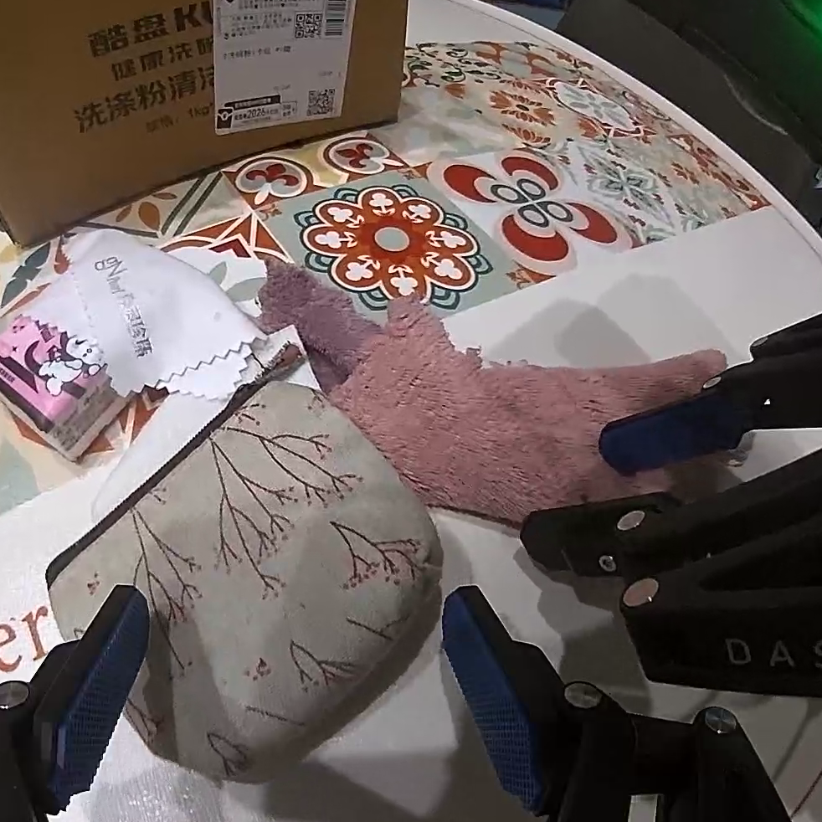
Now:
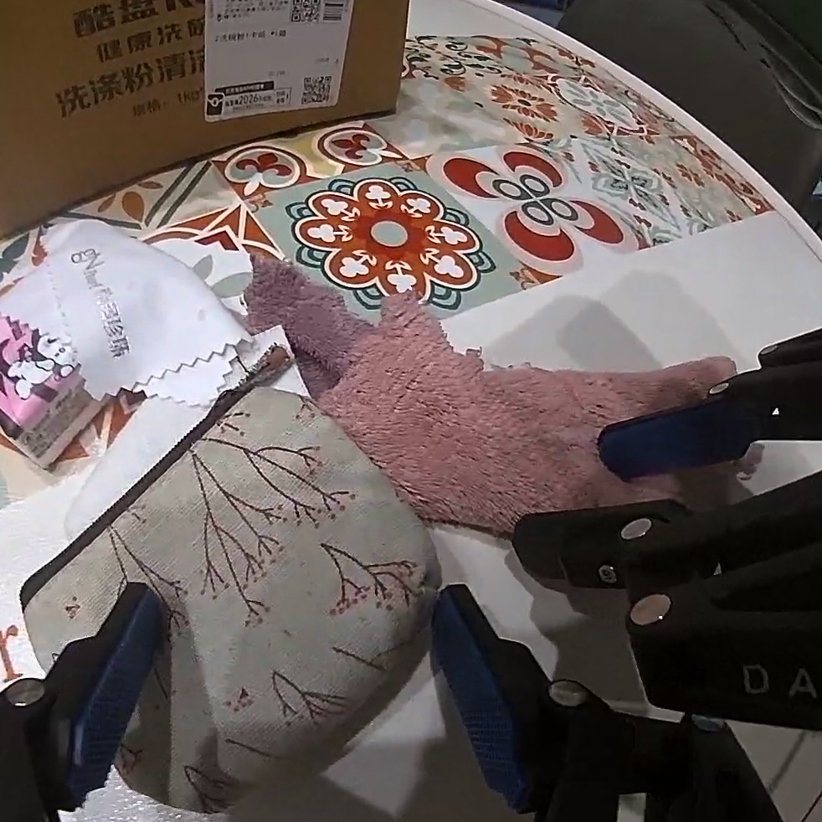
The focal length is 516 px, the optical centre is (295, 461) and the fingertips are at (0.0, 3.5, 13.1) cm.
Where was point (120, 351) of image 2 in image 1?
[144, 352]
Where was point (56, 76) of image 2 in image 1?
[74, 94]
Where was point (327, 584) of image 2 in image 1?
[338, 560]
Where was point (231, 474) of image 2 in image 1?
[247, 459]
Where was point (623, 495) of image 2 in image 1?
[619, 489]
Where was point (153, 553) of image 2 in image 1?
[172, 532]
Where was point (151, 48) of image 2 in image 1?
[162, 66]
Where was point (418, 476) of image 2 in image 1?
[418, 465]
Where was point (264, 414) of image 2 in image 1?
[278, 406]
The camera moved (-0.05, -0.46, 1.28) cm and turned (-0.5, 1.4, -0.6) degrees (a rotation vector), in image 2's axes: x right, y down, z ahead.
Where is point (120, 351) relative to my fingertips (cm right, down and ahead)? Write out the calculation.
In image 1: (144, 352)
Lens distortion: too large to triangulate
Depth: about 14.9 cm
Right of the camera: about -5.3 cm
Down from the camera: about -3.4 cm
Offset = (right, down, depth) - fingertips = (-5.3, -3.4, 14.9) - (0.0, 3.5, 13.1) = (-5.3, -6.9, 1.8) cm
Would the fingertips close on that exact spot? no
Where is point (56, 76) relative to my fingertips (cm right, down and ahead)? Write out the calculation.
In image 1: (74, 94)
Lens distortion: too large to triangulate
Depth: about 15.0 cm
Right of the camera: about -9.8 cm
Down from the camera: about -15.8 cm
Offset = (right, down, depth) - fingertips = (-9.8, -15.8, 15.0) - (0.0, 3.5, 13.1) = (-9.8, -19.3, 1.9) cm
Would the fingertips close on that exact spot? no
